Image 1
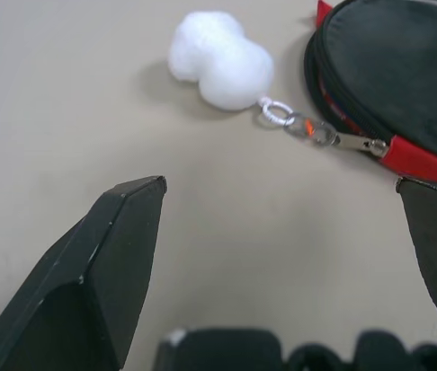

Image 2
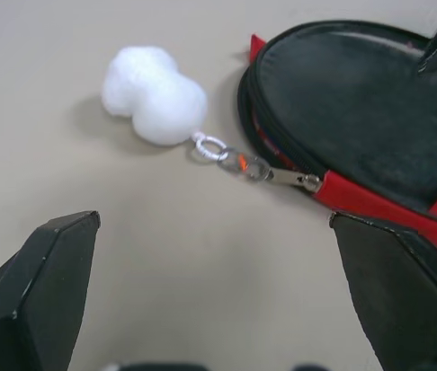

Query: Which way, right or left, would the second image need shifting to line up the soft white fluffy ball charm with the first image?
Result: Right
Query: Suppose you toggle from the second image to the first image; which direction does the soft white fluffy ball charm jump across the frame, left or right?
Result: Right
